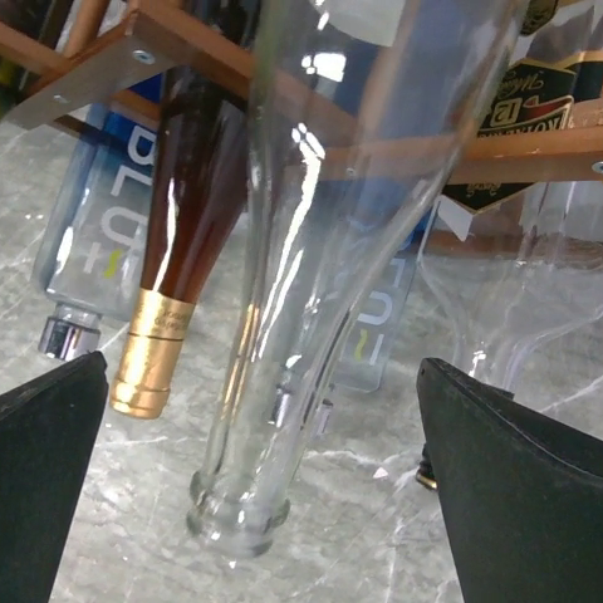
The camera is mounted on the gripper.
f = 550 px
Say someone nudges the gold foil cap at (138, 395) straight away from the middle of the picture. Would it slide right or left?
Left.
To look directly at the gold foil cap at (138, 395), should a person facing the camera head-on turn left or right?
Right.
